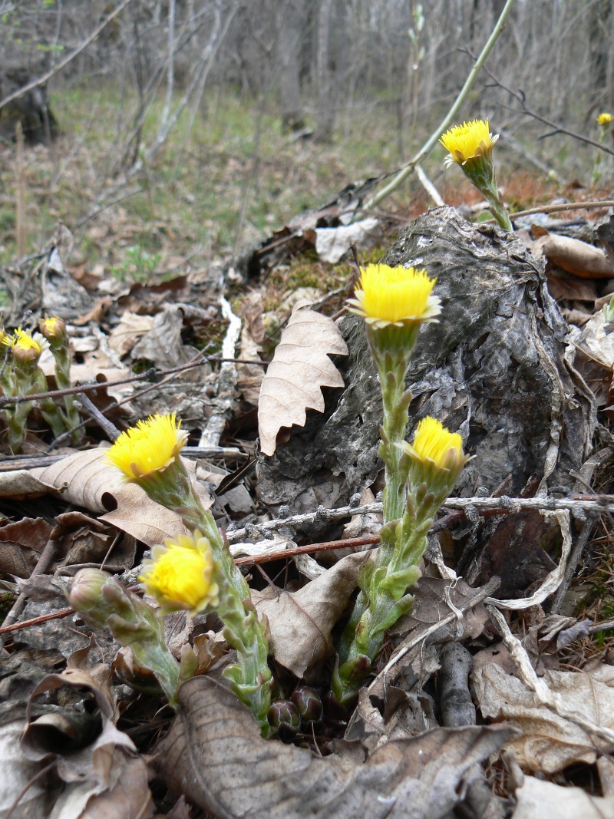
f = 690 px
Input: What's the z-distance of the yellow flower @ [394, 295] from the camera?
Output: 156 millimetres
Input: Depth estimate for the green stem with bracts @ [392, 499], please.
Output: 179 millimetres
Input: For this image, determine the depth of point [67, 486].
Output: 238 millimetres
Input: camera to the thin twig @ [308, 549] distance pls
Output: 197 millimetres
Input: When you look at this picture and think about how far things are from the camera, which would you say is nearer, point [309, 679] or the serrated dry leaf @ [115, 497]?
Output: Point [309, 679]
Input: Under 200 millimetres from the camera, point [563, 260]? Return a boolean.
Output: False
